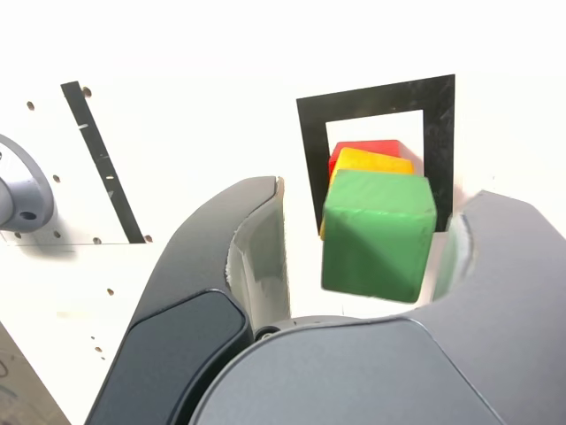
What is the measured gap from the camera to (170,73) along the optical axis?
0.809 feet

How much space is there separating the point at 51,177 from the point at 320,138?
0.261 m

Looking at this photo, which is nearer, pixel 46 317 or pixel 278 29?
pixel 278 29

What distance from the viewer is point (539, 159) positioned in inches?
8.16

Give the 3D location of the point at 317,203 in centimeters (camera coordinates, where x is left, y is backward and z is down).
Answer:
(-2.8, -26.1, -0.7)

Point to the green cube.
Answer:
(378, 235)

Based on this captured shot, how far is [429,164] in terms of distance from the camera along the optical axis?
0.742 feet

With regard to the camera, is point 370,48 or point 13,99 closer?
point 370,48

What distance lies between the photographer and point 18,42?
26.9 cm

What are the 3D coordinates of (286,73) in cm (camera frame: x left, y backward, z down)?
(-0.4, -22.5, -9.1)

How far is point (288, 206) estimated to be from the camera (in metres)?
0.269

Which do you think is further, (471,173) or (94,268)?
(94,268)

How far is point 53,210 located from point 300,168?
0.262 metres

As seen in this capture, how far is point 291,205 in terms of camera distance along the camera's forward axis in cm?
26.9

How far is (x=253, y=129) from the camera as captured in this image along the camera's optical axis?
0.816 ft

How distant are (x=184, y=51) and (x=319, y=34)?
3.71 inches

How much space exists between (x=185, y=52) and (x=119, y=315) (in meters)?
0.303

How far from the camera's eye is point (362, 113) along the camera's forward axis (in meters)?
0.223
